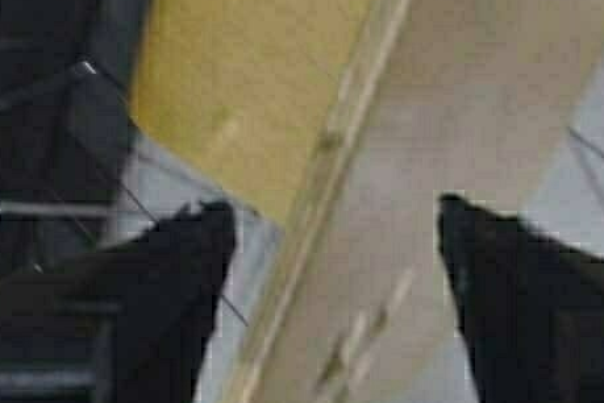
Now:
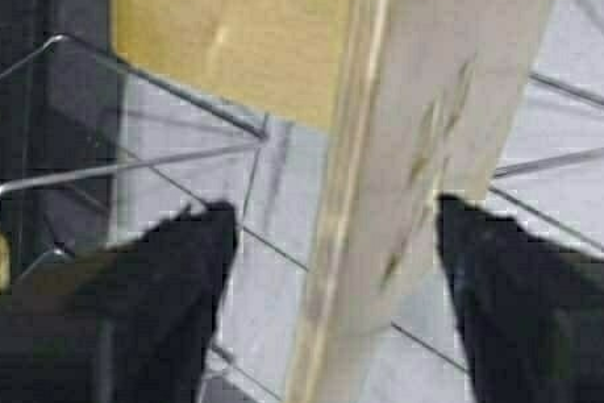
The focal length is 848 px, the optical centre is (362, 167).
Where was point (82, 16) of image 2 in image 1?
[113, 49]
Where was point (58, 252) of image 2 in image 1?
[42, 268]
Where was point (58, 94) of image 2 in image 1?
[77, 119]
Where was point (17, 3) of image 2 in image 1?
[58, 27]
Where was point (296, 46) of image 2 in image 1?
[295, 154]
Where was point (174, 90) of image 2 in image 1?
hidden
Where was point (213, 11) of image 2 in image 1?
[226, 102]
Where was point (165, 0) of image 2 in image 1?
[183, 81]
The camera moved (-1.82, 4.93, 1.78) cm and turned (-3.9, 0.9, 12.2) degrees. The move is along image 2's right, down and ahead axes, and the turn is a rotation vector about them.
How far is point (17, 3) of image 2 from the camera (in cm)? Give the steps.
Same point in image 1: (58, 27)
Lens distortion: small
Without the rotation = (58, 27) rotated by (3.9, -0.9, -12.2) degrees = (10, 37)
Disparity in y = 37 - 3 = 34 px
Pixels from centre = 37 - 167 = -130 px
Depth = (focal length × move down - pixels from centre × move ahead) / disparity = (848 × 4.93 - (-130) × 1.78) / 34 = (4180.64 - (-231.4)) / 34 = 4412.04 / 34 = 129.8 cm
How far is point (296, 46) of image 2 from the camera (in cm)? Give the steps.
Same point in image 1: (295, 154)
Lens distortion: small
Without the rotation = (295, 154) rotated by (3.9, -0.9, -12.2) degrees = (274, 112)
Disparity in y = 112 - 46 = 66 px
Pixels from centre = 112 - 167 = -55 px
Depth = (focal length × move down - pixels from centre × move ahead) / disparity = (848 × 4.93 - (-55) × 1.78) / 66 = (4180.64 - (-97.9)) / 66 = 4278.54 / 66 = 64.8 cm
